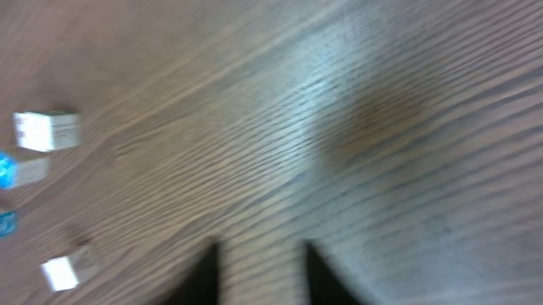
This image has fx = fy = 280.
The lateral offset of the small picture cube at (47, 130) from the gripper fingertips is 7.4 in to the left.
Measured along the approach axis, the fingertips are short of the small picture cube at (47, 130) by 5.6 in.
